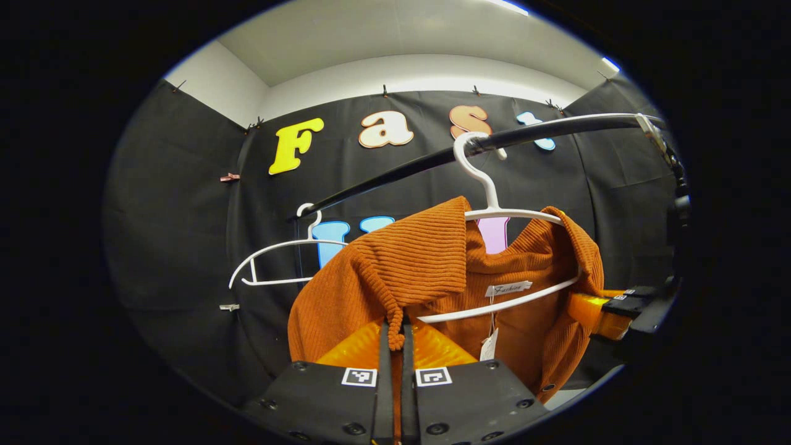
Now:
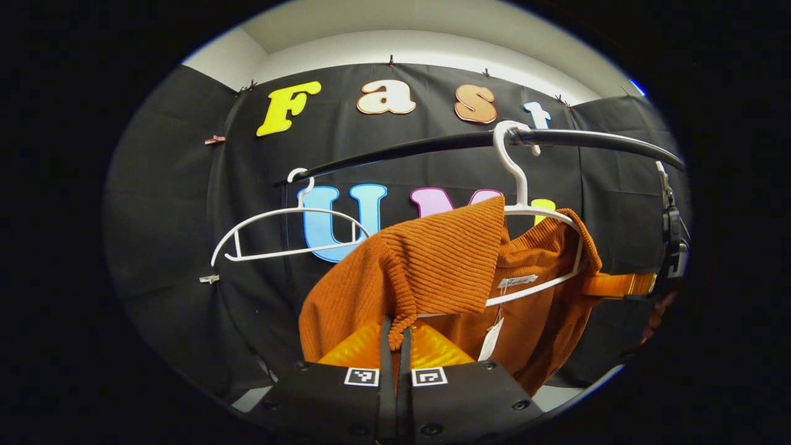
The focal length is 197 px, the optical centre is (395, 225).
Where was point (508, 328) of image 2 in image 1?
[509, 340]
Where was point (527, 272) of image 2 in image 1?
[517, 278]
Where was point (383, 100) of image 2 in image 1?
[382, 133]
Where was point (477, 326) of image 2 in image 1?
[470, 339]
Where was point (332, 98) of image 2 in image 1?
[335, 134]
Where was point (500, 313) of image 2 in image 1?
[493, 322]
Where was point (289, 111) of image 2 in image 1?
[297, 149]
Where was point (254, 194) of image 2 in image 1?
[270, 231]
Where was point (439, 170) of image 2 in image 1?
[443, 195]
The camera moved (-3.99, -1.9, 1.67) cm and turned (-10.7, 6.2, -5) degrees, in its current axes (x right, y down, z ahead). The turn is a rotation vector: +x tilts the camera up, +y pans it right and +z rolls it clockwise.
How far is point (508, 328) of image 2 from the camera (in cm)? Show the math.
In image 1: (509, 340)
Lens distortion: too large to triangulate
Estimated depth ≈ 19.0 cm
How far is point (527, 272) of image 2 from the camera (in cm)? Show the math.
In image 1: (517, 278)
Lens distortion: too large to triangulate
Estimated depth ≈ 17.7 cm
